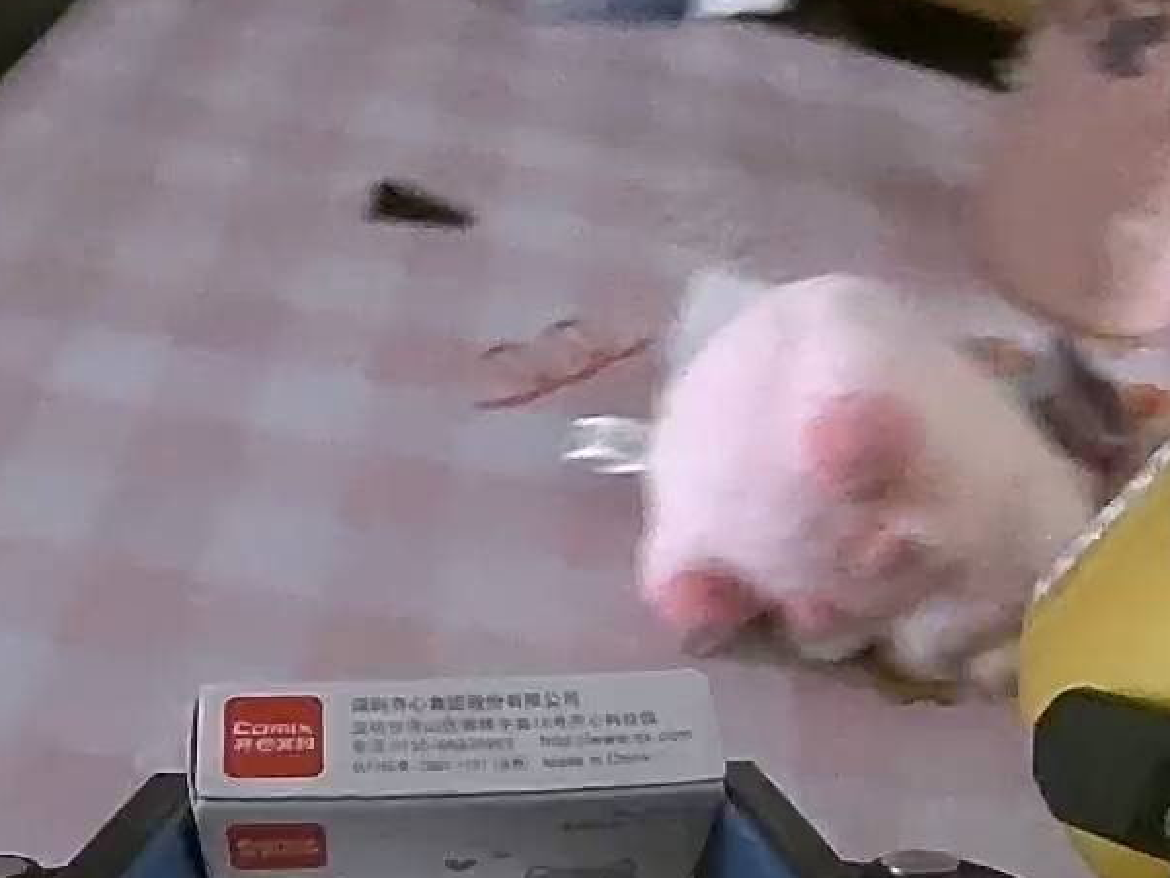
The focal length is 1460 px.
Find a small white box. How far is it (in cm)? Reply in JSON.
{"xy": [355, 797], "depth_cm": 12.9}
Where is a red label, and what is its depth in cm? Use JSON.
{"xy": [268, 736], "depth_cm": 13.4}
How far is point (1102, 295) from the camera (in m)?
0.451
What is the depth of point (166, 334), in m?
0.378
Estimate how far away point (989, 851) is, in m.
0.292
